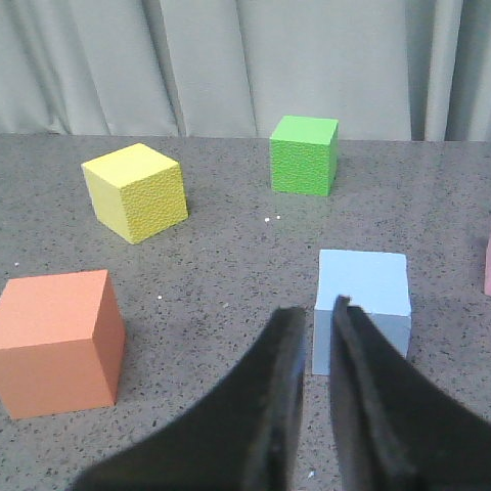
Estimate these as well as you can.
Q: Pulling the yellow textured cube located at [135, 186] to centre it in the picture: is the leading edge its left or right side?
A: Right
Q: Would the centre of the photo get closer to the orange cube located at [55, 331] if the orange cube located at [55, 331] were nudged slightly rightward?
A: Yes
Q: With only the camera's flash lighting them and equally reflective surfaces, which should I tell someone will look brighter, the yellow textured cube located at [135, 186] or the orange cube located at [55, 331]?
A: The orange cube
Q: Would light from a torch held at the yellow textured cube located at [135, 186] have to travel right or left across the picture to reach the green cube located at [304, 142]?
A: Right
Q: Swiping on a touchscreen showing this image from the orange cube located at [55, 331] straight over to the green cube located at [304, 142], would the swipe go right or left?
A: Right
